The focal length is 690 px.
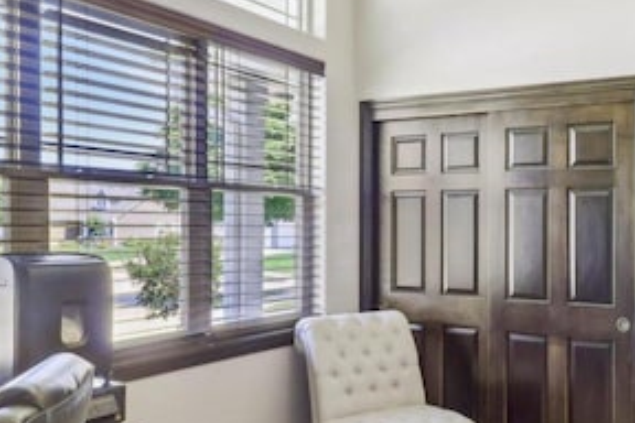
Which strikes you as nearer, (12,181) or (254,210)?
(12,181)

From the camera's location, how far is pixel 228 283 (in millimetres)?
3619

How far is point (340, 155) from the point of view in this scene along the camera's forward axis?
13.7 feet

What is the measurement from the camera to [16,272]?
2360 millimetres

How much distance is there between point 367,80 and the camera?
14.0ft

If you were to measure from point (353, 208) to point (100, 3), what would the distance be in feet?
5.92

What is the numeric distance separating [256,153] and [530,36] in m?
1.58

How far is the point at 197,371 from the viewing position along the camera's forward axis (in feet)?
10.9

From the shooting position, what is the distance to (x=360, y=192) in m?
4.26

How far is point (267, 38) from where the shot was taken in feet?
12.3

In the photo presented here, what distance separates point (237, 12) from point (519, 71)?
1467 mm

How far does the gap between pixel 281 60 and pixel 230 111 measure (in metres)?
0.42

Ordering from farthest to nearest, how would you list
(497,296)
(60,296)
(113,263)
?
(497,296) → (113,263) → (60,296)

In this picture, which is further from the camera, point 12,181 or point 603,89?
point 603,89

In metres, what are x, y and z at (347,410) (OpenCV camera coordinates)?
(0.16, 1.00, 3.47)

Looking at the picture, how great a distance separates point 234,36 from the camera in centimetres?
356

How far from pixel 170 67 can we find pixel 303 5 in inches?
43.5

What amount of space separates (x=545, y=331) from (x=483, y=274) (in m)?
0.47

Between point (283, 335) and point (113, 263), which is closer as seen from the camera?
point (113, 263)

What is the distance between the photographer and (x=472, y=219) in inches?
149

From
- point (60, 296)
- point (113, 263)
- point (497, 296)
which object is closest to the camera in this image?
point (60, 296)

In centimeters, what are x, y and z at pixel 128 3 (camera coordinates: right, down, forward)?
(-74, -86, 312)

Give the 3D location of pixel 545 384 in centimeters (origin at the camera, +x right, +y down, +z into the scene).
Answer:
(122, 93, 350)
